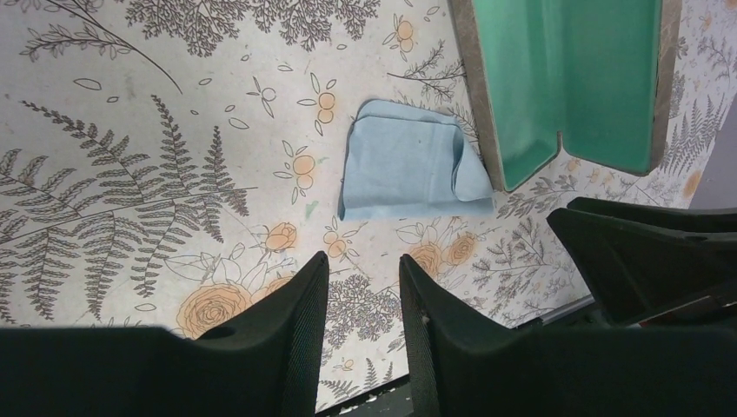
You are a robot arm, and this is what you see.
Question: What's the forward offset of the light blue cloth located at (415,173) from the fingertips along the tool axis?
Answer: 99 millimetres more.

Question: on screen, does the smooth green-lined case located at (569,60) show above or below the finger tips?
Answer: The smooth green-lined case located at (569,60) appears above the finger tips in the picture.

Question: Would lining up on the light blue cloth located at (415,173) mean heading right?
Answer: yep

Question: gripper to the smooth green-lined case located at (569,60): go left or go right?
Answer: Should be right.

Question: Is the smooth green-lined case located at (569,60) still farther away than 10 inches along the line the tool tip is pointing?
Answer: nope

